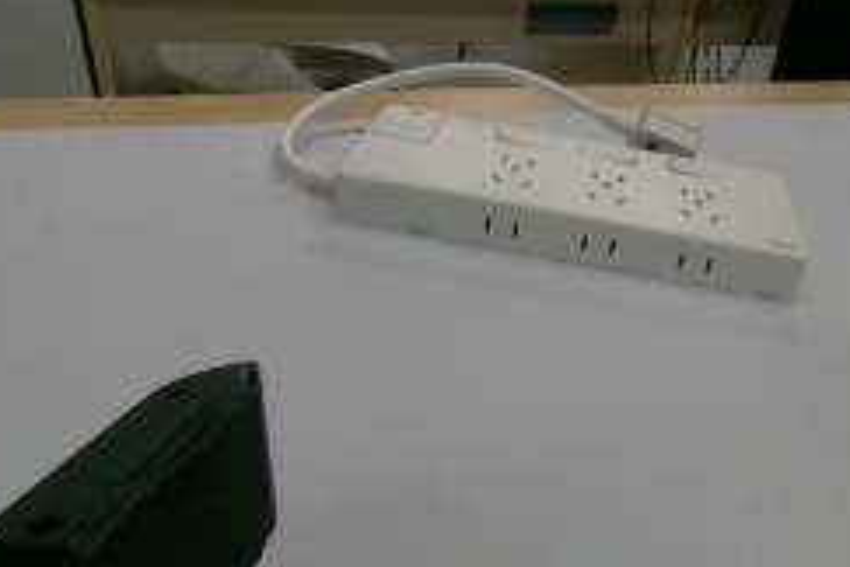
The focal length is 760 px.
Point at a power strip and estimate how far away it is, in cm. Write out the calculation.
Position in the image: (613, 208)
Edges: (343, 158), (804, 242)
Apparent size = √((804 − 343)² + (242 − 158)²) = 469 px
Physical size ≈ 21.2 cm
Depth = focal length × physical size / apparent size = 760 × 21.2 / 469 = 34.4 cm
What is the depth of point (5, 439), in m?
0.22
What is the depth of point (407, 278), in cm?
32.0
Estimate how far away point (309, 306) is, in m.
0.30
